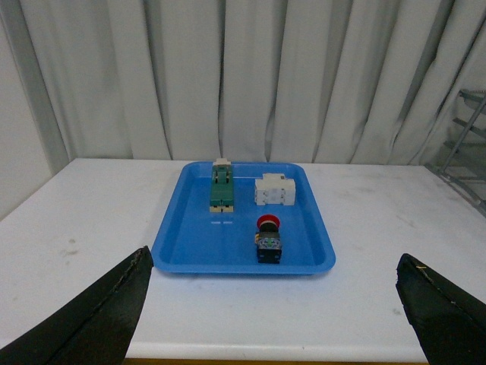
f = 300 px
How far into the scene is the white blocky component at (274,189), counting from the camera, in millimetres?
Approximately 571 mm.
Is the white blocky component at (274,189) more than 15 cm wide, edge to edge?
No
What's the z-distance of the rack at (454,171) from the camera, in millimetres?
Maybe 685 mm.
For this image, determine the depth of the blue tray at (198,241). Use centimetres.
Around 49.6 cm.
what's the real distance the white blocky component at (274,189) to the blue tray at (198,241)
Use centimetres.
About 17.3 cm.
